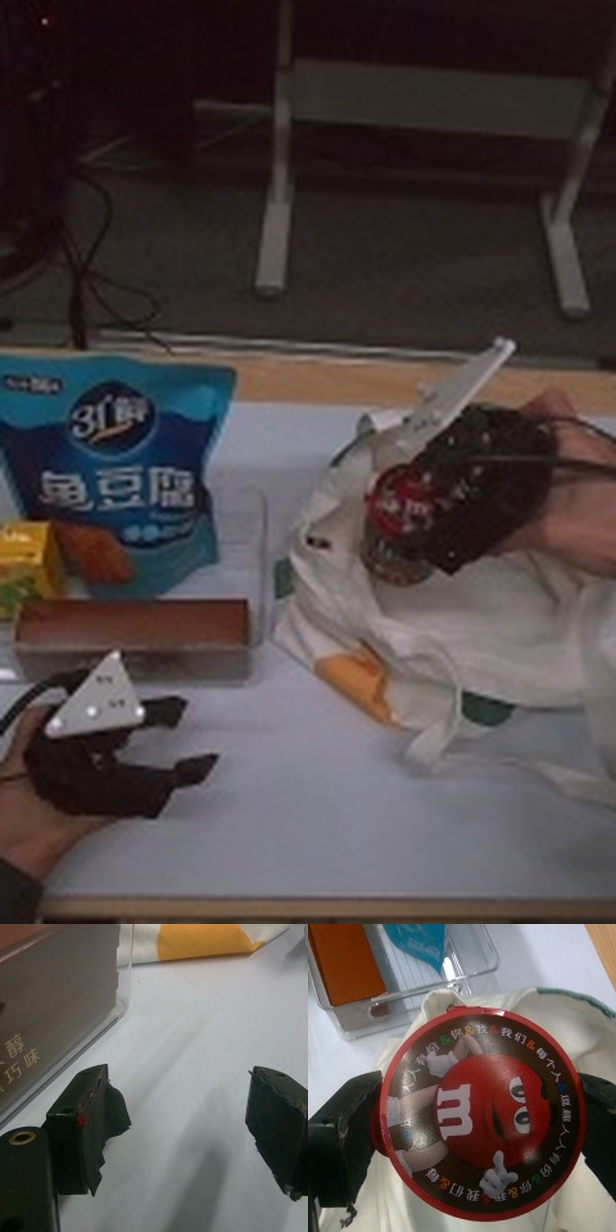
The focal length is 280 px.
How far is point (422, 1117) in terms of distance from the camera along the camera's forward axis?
0.276ft

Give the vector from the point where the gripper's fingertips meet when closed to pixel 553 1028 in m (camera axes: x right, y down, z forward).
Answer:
(0.062, -0.041, 0.087)

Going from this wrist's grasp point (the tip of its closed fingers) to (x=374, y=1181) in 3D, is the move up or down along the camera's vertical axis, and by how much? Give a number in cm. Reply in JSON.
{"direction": "down", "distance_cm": 7.0}

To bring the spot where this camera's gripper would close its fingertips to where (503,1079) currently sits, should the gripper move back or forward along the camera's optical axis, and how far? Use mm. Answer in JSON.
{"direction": "back", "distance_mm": 26}

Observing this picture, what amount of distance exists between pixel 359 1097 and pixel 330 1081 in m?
0.217

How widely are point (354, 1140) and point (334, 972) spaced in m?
0.204

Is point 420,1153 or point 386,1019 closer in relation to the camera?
point 420,1153

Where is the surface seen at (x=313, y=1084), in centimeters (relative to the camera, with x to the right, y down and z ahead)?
(-14.6, 0.7, 26.7)

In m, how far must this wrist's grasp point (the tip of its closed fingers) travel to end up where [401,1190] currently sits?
0.124

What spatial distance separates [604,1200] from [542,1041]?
212mm

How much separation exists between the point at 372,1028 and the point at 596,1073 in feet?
0.685

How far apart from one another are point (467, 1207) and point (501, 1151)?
19 mm

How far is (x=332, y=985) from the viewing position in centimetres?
22.6

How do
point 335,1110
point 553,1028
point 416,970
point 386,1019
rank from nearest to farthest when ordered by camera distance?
point 335,1110
point 553,1028
point 386,1019
point 416,970

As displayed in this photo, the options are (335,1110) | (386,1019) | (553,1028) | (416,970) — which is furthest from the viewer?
(416,970)

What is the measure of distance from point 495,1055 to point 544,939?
1.098ft

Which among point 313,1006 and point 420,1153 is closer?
point 420,1153

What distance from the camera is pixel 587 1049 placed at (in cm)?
20.8

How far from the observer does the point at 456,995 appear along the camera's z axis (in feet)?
0.572

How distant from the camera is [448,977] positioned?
32.0 centimetres

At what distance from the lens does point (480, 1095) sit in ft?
0.282

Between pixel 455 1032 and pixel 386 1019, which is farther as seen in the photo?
pixel 386 1019

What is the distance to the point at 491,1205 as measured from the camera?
3.31 inches

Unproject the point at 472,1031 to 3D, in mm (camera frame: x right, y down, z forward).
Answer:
(3, -14, 86)

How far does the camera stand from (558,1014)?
0.185 metres

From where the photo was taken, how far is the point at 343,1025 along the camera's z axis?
25.8 centimetres

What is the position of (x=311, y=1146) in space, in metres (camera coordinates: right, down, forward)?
(-0.037, 0.017, 0.065)
